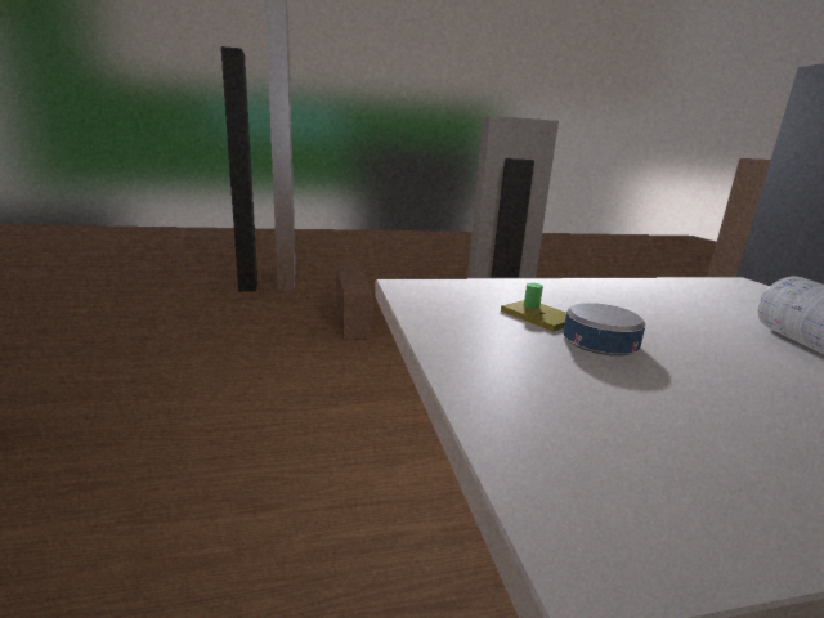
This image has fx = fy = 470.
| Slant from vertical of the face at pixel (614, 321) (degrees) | 88 |
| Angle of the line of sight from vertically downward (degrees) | 70 |
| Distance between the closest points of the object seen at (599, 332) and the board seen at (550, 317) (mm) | 7 |
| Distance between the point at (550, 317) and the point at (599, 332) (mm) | 96 |
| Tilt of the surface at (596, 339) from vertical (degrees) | 0 |
